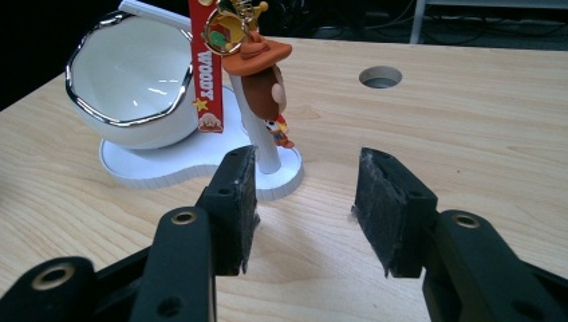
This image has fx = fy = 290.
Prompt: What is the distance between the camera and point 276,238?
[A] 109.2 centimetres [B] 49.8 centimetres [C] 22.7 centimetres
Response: [C] 22.7 centimetres

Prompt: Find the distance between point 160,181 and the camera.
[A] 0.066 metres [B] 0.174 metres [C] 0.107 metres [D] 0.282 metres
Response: [D] 0.282 metres

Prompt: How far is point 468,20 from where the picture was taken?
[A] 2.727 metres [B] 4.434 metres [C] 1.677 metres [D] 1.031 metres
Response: [C] 1.677 metres

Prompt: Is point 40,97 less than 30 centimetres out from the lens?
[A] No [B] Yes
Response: [A] No

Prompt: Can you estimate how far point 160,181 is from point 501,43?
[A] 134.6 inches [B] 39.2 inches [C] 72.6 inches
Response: [C] 72.6 inches

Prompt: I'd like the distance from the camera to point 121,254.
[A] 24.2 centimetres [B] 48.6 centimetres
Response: [A] 24.2 centimetres

